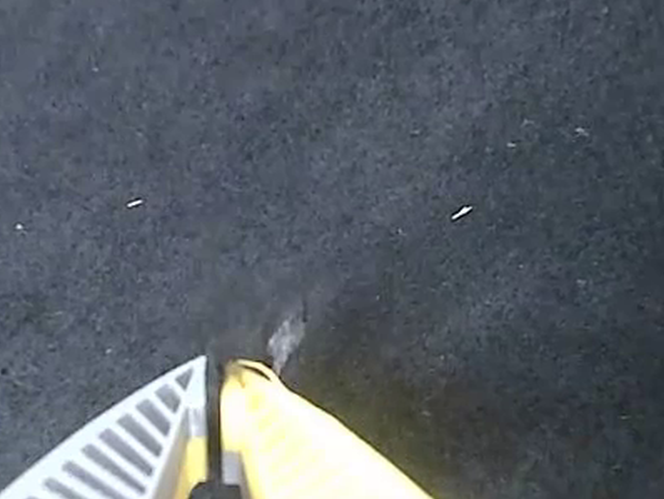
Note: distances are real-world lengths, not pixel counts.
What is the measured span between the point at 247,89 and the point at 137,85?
23 millimetres

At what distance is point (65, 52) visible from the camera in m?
0.154

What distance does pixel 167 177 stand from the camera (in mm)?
157

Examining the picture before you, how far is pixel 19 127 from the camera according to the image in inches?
6.03

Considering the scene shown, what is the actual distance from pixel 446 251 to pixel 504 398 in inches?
1.32

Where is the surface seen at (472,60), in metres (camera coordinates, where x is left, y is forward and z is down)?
(-0.029, 0.165, -0.040)

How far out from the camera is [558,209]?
167 mm

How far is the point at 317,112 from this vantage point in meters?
0.160

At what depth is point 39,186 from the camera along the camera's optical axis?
0.504 feet

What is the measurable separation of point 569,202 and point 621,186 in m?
0.012

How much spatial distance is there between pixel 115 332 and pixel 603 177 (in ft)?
0.354

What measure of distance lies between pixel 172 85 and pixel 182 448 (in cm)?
8.0

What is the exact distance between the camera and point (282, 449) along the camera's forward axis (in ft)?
0.364

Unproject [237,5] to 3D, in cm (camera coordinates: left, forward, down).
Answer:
(2.0, 15.8, -5.1)

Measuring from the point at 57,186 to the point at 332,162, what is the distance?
58 mm

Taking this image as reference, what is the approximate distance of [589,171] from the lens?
6.60 inches

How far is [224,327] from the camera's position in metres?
0.158

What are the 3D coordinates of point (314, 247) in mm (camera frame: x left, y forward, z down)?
(4, 160, 0)
